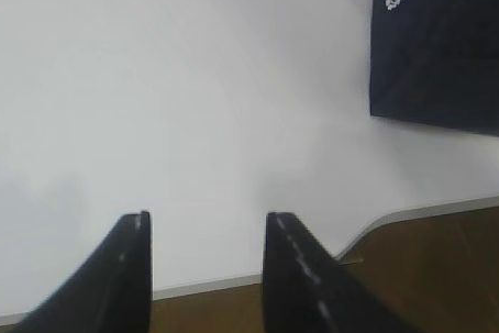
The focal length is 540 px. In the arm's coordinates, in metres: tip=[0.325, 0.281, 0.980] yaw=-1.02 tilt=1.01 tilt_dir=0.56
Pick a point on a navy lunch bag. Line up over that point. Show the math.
Navy lunch bag: pixel (459, 20)
Going straight down, the gripper lands: below the image
Gap right in the image ≈ 0.138 m
Gap up in the image ≈ 0.175 m
Image right, in the arm's axes = (cos(yaw), sin(yaw)) = (cos(-1.02), sin(-1.02)) = (0.523, -0.852)
Image up, in the arm's axes = (-sin(yaw), cos(yaw)) = (0.852, 0.523)
Move = gap right × image right + gap up × image up = 0.138 × (0.523, -0.852) + 0.175 × (0.852, 0.523) = (0.221, -0.026) m
New position = tip + move = (0.325, 0.281) + (0.221, -0.026) = (0.546, 0.255) m
Length of the move = √(0.221² + (-0.026)²) = 0.223 m
Lined up to begin with (within 0.02 m)? 0.223 ≥ 0.02, so no
